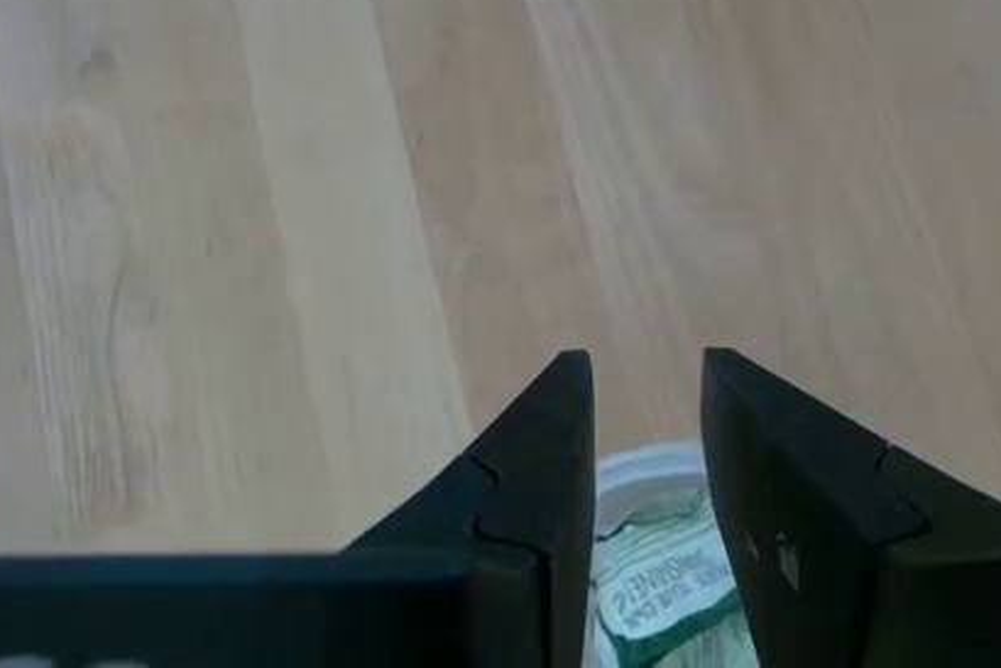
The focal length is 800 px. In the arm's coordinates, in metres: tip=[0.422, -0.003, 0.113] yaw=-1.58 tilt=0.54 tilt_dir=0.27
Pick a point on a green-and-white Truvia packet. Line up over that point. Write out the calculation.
Green-and-white Truvia packet: at (666, 598)
Where the gripper would land: (670, 371)
Offset right in the picture ≈ -0.001 m
Offset up in the picture ≈ -0.058 m
Picture right, in the arm's axes = (cos(yaw), sin(yaw)) = (cos(-1.58), sin(-1.58)) = (-0.009, -1.000)
Picture up, in the arm's axes = (-sin(yaw), cos(yaw)) = (1.000, -0.009)
Move = offset right × picture right + offset up × picture up = -0.001 × (-0.009, -1.000) + (-0.058) × (1.000, -0.009) = (-0.058, 0.002) m
New position = tip + move = (0.422, -0.003) + (-0.058, 0.002) = (0.364, -0.001) m
Distance to move = √((-0.058)² + 0.002²) = 0.058 m
Lined up already (within 0.02 m)? 0.058 ≥ 0.02, so no
